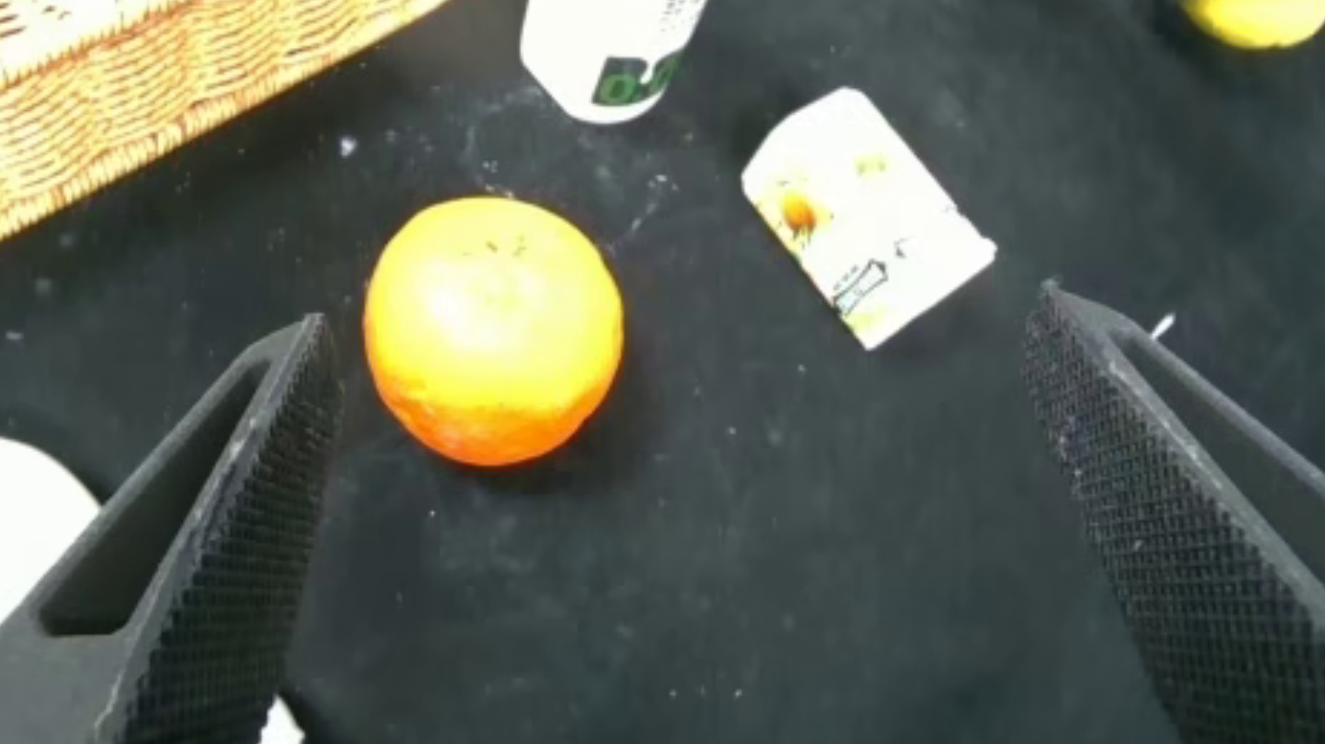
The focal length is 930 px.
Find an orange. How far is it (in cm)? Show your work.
Location: (492, 320)
Edge pixels: (494, 199), (494, 463)
Size in pixels = 463 - 199 = 264 px
True size: about 7.1 cm
Depth = focal length * true size / size in pixels = 930 * 7.1 / 264 = 25.0 cm
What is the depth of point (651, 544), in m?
0.291
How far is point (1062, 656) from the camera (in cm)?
31.0
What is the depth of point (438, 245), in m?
0.237
